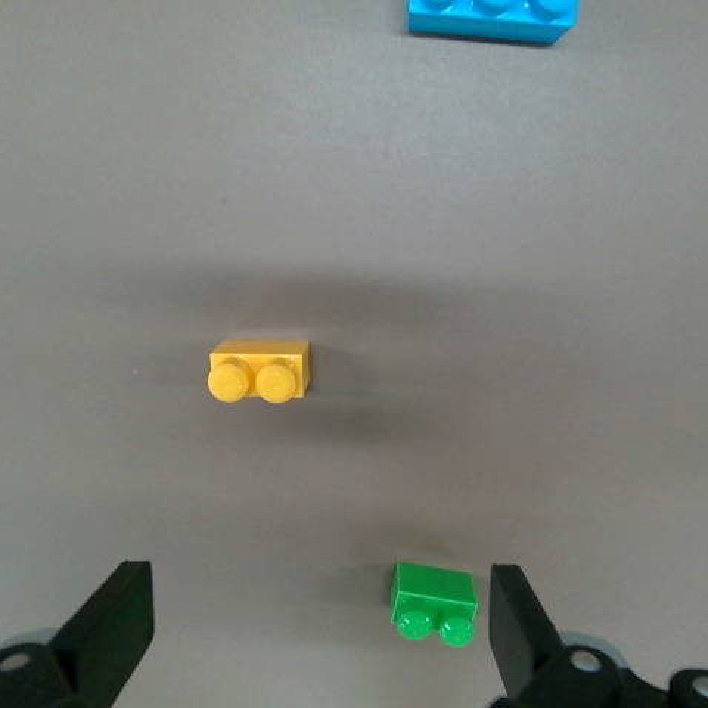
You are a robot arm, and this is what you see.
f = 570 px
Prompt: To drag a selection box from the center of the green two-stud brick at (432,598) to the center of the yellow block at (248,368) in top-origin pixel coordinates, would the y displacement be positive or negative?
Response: Negative.

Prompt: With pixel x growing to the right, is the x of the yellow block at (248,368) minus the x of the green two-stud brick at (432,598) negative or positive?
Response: Negative.

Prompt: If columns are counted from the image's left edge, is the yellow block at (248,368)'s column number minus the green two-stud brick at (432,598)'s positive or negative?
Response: Negative.

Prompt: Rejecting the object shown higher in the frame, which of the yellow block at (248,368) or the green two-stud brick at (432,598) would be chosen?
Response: The green two-stud brick.

